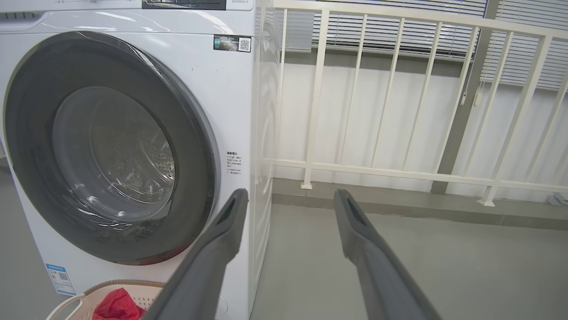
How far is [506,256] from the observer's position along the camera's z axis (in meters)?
0.893

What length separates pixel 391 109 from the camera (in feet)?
4.047

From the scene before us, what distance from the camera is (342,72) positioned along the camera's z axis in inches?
47.16

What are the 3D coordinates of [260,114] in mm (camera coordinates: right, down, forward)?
(-48, -130, 460)

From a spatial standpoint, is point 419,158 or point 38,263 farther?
point 419,158

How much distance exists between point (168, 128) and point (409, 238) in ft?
3.561

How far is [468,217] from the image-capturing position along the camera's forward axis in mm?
1173

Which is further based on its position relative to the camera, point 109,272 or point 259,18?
point 109,272

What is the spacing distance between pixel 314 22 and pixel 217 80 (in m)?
1.034

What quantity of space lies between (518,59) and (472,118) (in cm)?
34.5

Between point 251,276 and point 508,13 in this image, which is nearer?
point 251,276

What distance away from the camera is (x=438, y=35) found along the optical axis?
3.357 ft

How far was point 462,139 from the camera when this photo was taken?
4.182 ft

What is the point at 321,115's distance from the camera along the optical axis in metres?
1.279

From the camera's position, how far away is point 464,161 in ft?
4.324

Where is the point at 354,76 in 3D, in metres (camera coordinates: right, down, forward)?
(0.382, -0.532, 1.155)

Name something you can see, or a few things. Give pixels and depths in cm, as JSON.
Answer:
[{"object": "railing", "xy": [317, 88], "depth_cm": 114.6}]

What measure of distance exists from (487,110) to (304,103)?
0.972 metres
